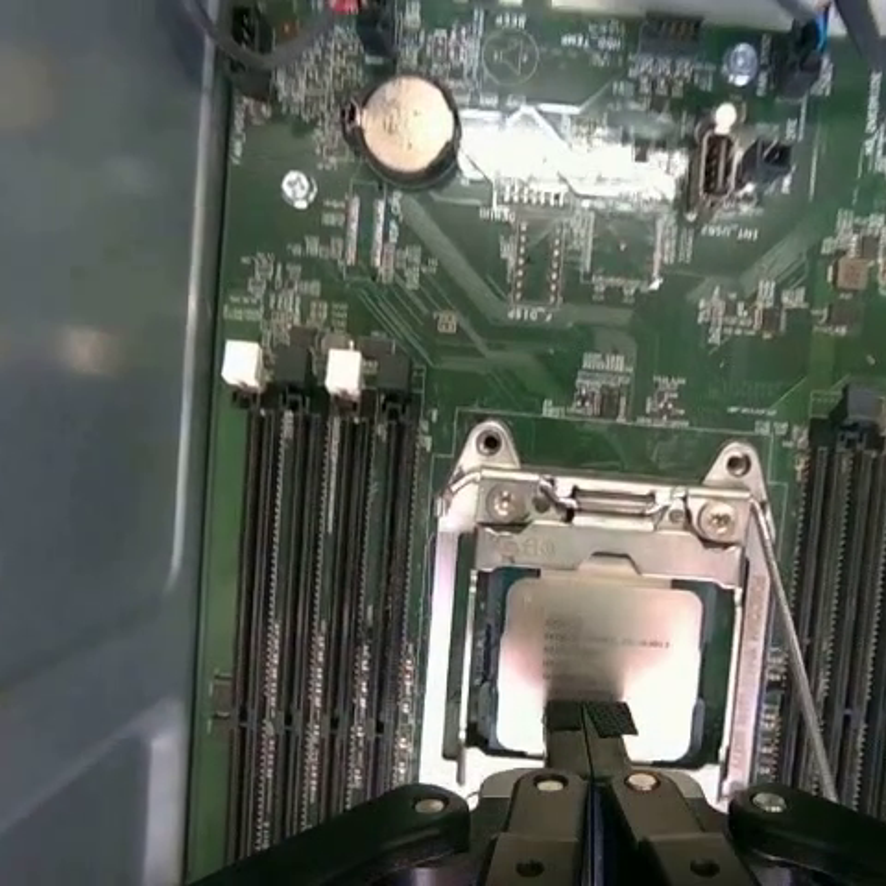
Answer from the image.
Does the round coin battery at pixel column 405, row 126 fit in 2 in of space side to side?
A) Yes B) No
A) Yes
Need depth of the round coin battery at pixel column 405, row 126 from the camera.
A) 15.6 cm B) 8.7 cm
A) 15.6 cm
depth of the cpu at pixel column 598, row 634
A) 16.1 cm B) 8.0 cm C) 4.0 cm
A) 16.1 cm
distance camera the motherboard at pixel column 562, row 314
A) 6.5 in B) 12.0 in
A) 6.5 in
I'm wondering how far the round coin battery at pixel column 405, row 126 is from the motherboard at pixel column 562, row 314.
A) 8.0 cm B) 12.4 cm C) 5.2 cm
C) 5.2 cm
